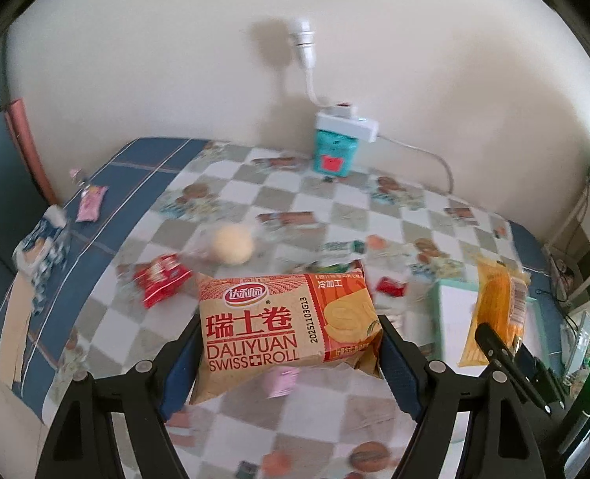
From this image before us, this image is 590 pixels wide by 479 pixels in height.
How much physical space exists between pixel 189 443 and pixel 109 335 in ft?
0.576

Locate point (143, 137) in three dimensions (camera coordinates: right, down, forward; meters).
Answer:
(-0.451, -0.315, 0.575)

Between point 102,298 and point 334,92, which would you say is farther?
point 334,92

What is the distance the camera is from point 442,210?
1.504 ft

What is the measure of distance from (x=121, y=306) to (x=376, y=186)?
1.668 ft

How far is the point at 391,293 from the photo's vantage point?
31.1 centimetres

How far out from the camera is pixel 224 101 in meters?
0.477

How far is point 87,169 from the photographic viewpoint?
2.328 feet

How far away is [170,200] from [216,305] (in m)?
0.381

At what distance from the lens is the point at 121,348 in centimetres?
22.5

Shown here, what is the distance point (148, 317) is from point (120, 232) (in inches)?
7.23

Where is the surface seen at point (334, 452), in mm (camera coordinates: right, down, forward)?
(45, 226, 180)

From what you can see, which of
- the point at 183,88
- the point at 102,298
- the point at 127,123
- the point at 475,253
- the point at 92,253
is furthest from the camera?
the point at 127,123

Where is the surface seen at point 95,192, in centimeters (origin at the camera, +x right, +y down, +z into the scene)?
(-40.8, -10.5, 36.5)

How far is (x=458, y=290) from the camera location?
1.026ft

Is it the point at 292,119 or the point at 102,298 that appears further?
the point at 292,119

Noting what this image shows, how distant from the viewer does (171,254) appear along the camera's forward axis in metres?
0.325

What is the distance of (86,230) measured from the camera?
0.337m

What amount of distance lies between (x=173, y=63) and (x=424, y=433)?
675mm

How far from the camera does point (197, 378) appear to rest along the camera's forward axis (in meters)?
0.077

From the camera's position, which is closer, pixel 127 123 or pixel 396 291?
pixel 396 291

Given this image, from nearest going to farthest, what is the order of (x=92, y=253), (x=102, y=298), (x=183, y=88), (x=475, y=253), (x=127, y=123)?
(x=102, y=298) → (x=92, y=253) → (x=475, y=253) → (x=183, y=88) → (x=127, y=123)

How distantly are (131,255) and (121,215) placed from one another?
4.44 inches
